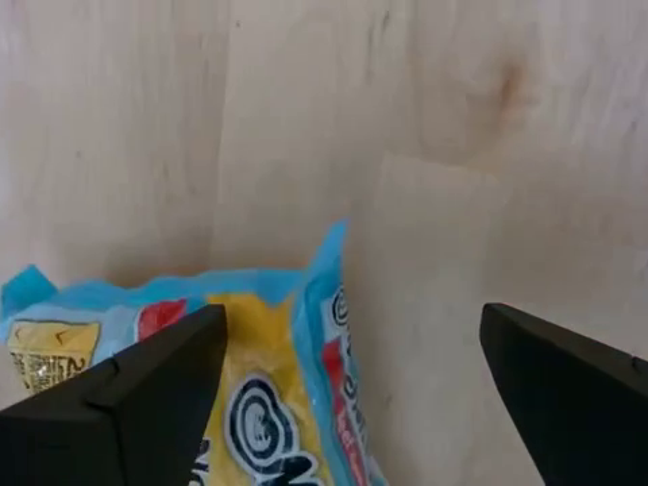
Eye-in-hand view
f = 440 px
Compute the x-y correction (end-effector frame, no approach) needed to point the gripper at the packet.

left 1.6cm / down 2.0cm

